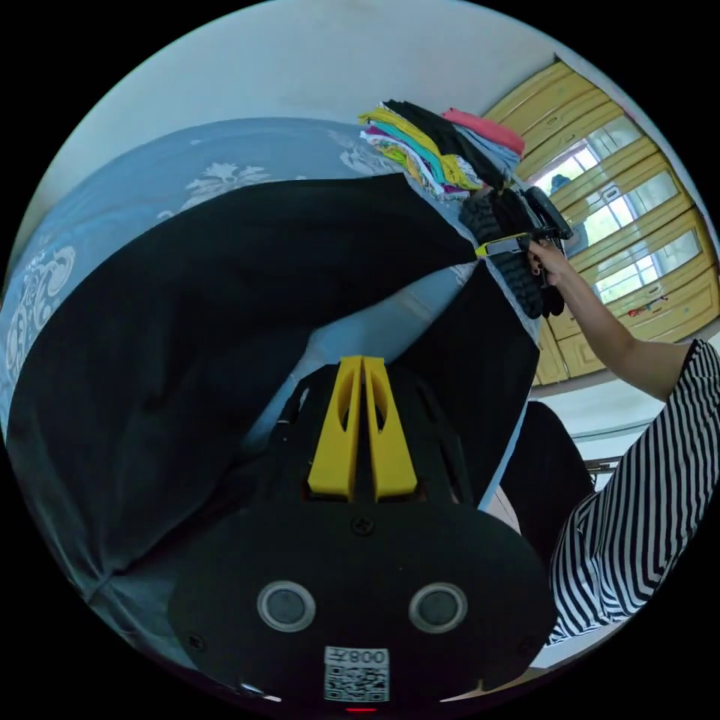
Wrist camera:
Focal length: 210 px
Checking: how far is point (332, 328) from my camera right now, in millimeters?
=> 231
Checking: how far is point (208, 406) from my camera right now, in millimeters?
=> 154
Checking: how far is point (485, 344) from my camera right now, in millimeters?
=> 345
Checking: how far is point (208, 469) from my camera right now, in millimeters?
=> 138
